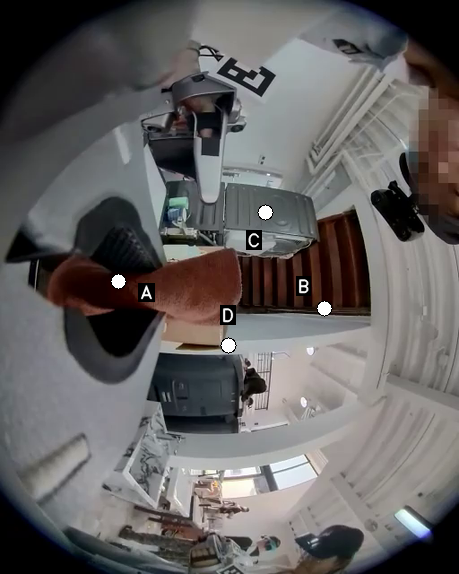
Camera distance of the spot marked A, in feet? about 0.3 feet
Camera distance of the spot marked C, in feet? about 3.3 feet
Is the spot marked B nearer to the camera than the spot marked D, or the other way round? the spot marked D
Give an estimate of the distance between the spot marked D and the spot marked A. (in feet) about 2.9 feet
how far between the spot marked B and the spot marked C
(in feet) about 4.7 feet
